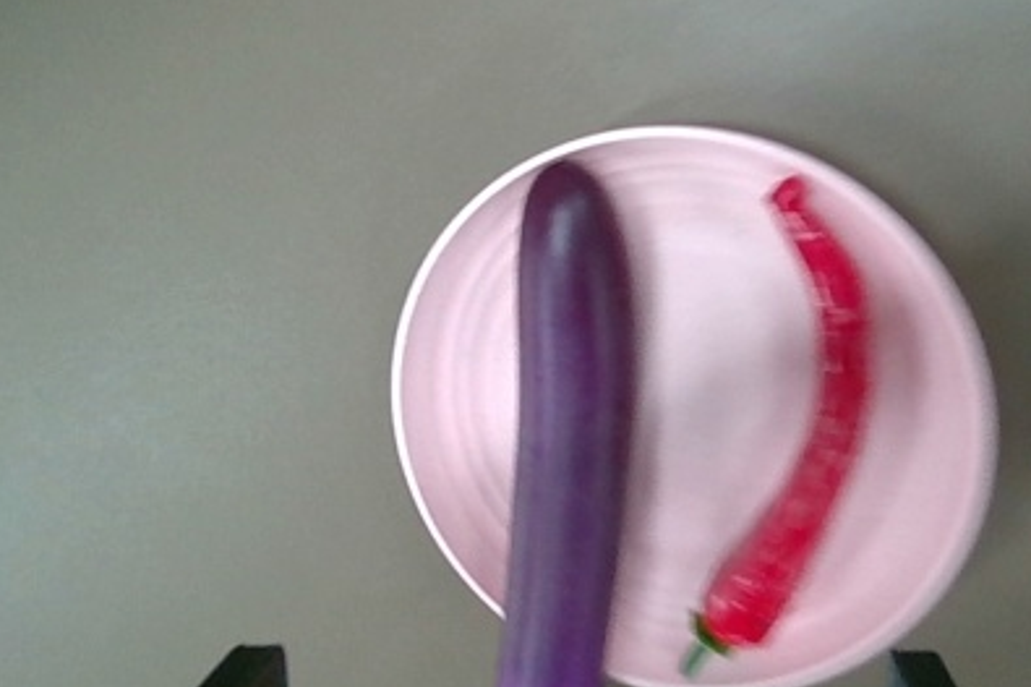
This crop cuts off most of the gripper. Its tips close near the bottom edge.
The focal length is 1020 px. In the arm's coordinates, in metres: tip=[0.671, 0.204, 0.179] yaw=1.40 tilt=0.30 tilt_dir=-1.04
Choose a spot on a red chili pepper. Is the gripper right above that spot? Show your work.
Red chili pepper: pixel (755, 583)
Going straight down, the gripper lands at: (751, 322)
Offset right in the image: about 0.005 m
Offset up in the image: about -0.085 m
Image right, in the arm's axes = (cos(yaw), sin(yaw)) = (cos(1.40), sin(1.40)) = (0.170, 0.985)
Image up, in the arm's axes = (-sin(yaw), cos(yaw)) = (-0.985, 0.170)
Move = offset right * image right + offset up * image up = 0.005 * (0.170, 0.985) + (-0.085) * (-0.985, 0.170) = (0.085, -0.010) m
New position = tip + move = (0.671, 0.204) + (0.085, -0.010) = (0.756, 0.194) m
Length of the move = sqrt(0.085^2 + (-0.010)^2) = 0.086 m
Lined up (within 0.02 m)? 0.086 >= 0.02, so no
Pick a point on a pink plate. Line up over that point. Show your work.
Pink plate: pixel (726, 309)
Going straight down, the gripper lands at: (751, 322)
Offset right in the image: about -0.008 m
Offset up in the image: about 0.005 m
Image right, in the arm's axes = (cos(yaw), sin(yaw)) = (cos(1.40), sin(1.40)) = (0.170, 0.985)
Image up, in the arm's axes = (-sin(yaw), cos(yaw)) = (-0.985, 0.170)
Move = offset right * image right + offset up * image up = -0.008 * (0.170, 0.985) + 0.005 * (-0.985, 0.170) = (-0.006, -0.007) m
New position = tip + move = (0.671, 0.204) + (-0.006, -0.007) = (0.665, 0.197) m
Length of the move = sqrt((-0.006)^2 + (-0.007)^2) = 0.009 m
Lined up to begin with (within 0.02 m)? 0.009 < 0.02, so yes
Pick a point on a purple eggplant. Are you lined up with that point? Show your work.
Purple eggplant: pixel (575, 275)
Going straight down, the gripper lands at: (751, 322)
Offset right in the image: about -0.051 m
Offset up in the image: about 0.023 m
Image right, in the arm's axes = (cos(yaw), sin(yaw)) = (cos(1.40), sin(1.40)) = (0.170, 0.985)
Image up, in the arm's axes = (-sin(yaw), cos(yaw)) = (-0.985, 0.170)
Move = offset right * image right + offset up * image up = -0.051 * (0.170, 0.985) + 0.023 * (-0.985, 0.170) = (-0.031, -0.046) m
New position = tip + move = (0.671, 0.204) + (-0.031, -0.046) = (0.640, 0.158) m
Length of the move = sqrt((-0.031)^2 + (-0.046)^2) = 0.055 m
Lined up (within 0.02 m)? 0.055 >= 0.02, so no
